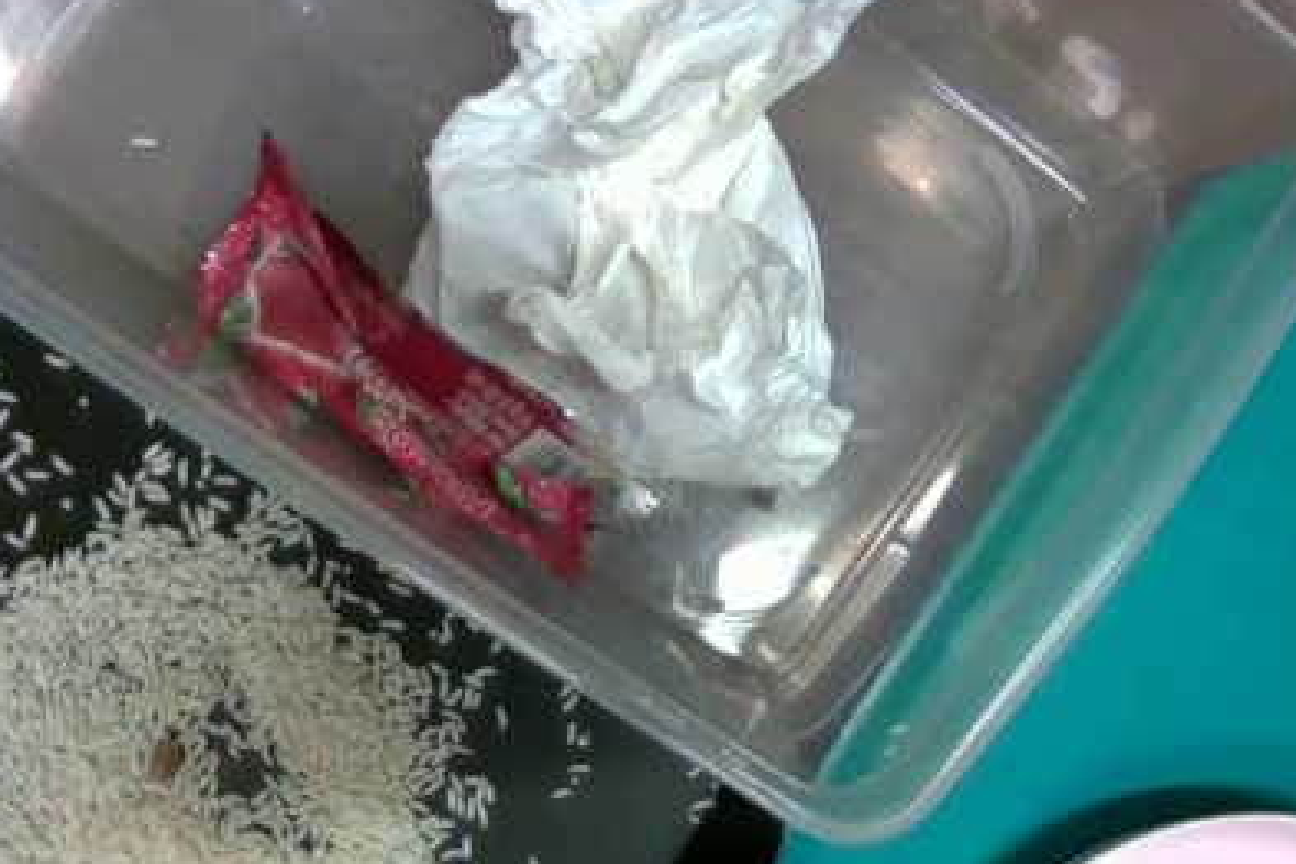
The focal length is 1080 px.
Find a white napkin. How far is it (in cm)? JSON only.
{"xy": [615, 262], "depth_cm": 25.2}
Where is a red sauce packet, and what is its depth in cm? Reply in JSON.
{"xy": [298, 305], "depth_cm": 25.6}
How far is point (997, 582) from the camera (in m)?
0.27
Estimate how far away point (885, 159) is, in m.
0.28
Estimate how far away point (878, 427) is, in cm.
29.2
